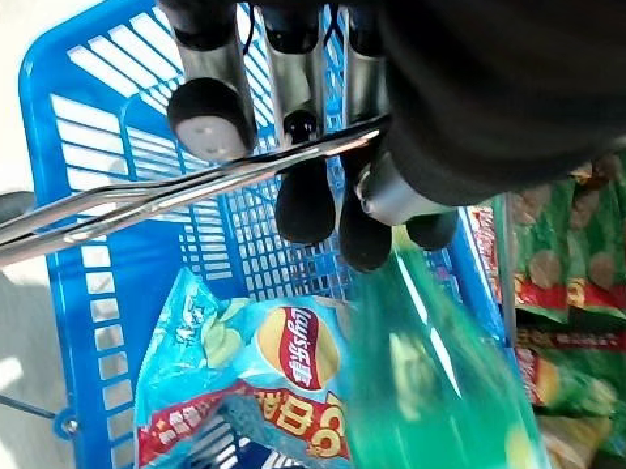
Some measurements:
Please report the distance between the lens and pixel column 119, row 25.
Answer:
Roughly 10.5 inches from the viewpoint.
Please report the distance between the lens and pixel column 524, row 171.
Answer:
Roughly 2.7 inches from the viewpoint.
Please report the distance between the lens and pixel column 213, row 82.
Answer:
Roughly 4.1 inches from the viewpoint.
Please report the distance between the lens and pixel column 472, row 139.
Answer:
Roughly 2.5 inches from the viewpoint.
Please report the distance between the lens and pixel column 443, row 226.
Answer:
Roughly 4.9 inches from the viewpoint.
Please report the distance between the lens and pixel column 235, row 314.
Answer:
Roughly 11.0 inches from the viewpoint.
